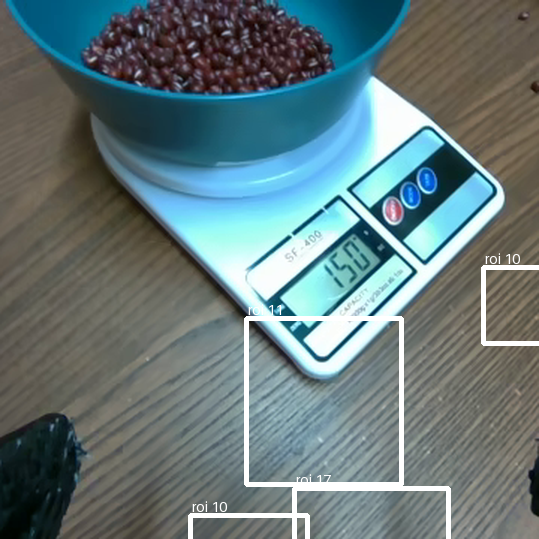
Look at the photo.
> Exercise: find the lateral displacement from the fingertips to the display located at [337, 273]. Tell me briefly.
From here, 11 millimeters right.
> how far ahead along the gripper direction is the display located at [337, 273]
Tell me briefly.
About 138 millimeters.
